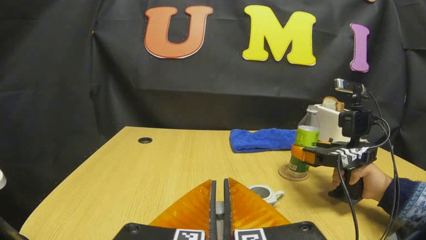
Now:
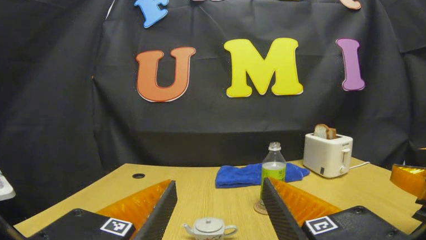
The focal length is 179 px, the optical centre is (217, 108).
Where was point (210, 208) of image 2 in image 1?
[236, 173]
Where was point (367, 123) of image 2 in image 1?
[366, 103]
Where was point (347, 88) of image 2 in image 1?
[354, 68]
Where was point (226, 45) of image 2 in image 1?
[246, 9]
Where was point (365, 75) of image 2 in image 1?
[370, 60]
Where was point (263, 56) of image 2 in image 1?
[282, 25]
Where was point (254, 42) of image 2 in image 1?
[275, 10]
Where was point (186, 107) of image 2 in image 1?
[198, 66]
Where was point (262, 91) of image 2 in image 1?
[278, 58]
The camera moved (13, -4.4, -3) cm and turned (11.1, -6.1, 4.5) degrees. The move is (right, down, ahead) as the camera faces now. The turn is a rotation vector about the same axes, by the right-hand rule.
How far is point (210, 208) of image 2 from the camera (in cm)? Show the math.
In image 1: (236, 173)
Lens distortion: too large to triangulate
Estimated depth ≈ 41.5 cm
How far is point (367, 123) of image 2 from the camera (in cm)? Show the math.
In image 1: (366, 103)
Lens distortion: too large to triangulate
Estimated depth ≈ 66.6 cm
